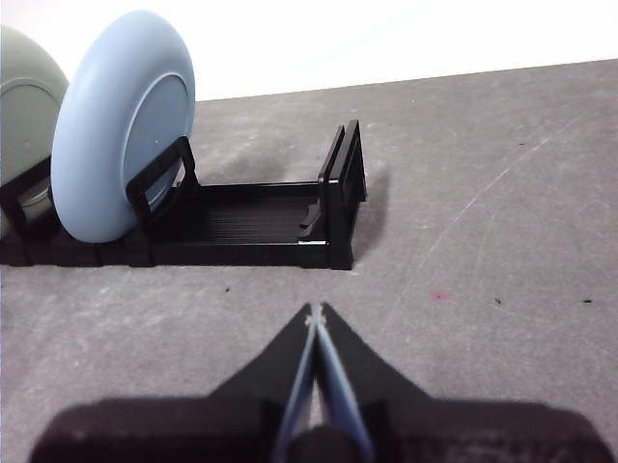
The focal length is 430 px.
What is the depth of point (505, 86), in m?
0.633
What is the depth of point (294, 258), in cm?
34.9
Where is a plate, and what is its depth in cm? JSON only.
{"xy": [129, 98], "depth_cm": 30.8}
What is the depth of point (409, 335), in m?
0.275
